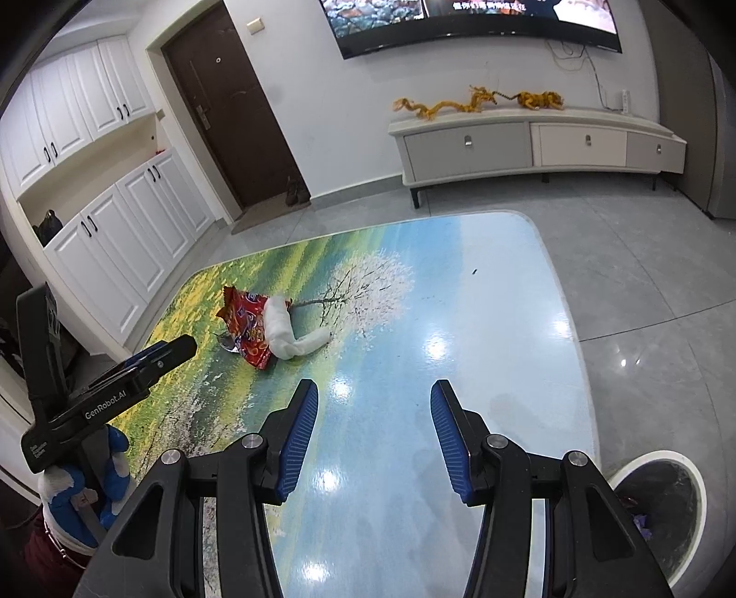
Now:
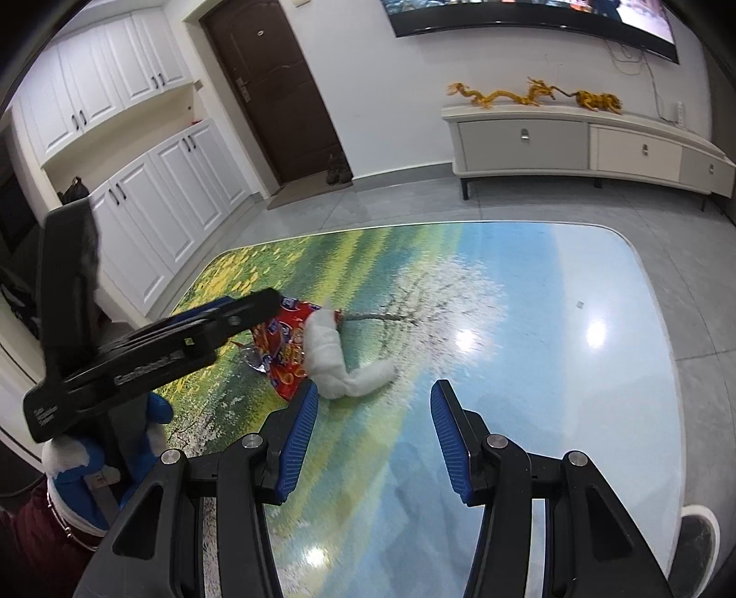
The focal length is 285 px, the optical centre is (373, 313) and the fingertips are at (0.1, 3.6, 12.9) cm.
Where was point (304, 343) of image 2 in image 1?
[264, 324]
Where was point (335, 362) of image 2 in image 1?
[285, 330]
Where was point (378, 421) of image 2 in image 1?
[318, 369]
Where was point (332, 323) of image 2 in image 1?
[283, 306]
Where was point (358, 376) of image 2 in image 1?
[303, 339]
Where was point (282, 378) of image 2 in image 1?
[249, 351]
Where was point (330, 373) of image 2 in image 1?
[281, 338]
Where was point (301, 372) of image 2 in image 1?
[263, 345]
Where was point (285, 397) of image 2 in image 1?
[253, 363]
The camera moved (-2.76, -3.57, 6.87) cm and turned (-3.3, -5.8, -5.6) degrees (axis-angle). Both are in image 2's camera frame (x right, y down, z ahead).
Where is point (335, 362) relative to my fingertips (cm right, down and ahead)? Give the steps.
Match in image 1: (285, 330)
Lens distortion: small
Without the rotation = (285, 330) rotated by (3.3, 5.8, 5.6) degrees = (315, 306)
Shift in y = 306 - 362 = -56 px
Pixels from centre = 306 - 313 = -7 px
Depth = (focal length · move down - pixels from centre · move ahead) / shift = (285 · (-3.57) - (-7) · 6.87) / (-56) = (-1017.45 - (-48.09)) / (-56) = -969.36 / (-56) = 17.3 cm
Right of the camera = (x - centre x) · depth / focal length = (335 - 373) · 17.3 / 285 = -2.3 cm
Down from the camera = (y - centre y) · depth / focal length = (362 - 313) · 17.3 / 285 = 3.0 cm
Offset = (right, down, depth) - fingertips = (-2.3, 3.0, 17.3) - (0.1, 3.6, 12.9) = (-2.4, -0.6, 4.4) cm
If I closed now, would that point be between the fingertips? no
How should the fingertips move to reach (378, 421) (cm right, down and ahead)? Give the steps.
Match in image 1: (318, 369)
Lens distortion: small
Without the rotation = (318, 369) rotated by (3.3, 5.8, 5.6) degrees = (344, 347)
Shift in y = 347 - 421 = -74 px
Pixels from centre = 347 - 313 = 34 px
Depth = (focal length · move down - pixels from centre · move ahead) / shift = (285 · (-3.57) - 34 · 6.87) / (-74) = (-1017.45 - 233.58) / (-74) = -1251.03 / (-74) = 16.9 cm
Right of the camera ≈ 0.3 cm
Down from the camera ≈ 6.7 cm
Offset = (right, down, depth) - fingertips = (0.3, 6.7, 16.9) - (0.1, 3.6, 12.9) = (0.2, 3.1, 4.0) cm
If I closed now, would that point be between the fingertips? no
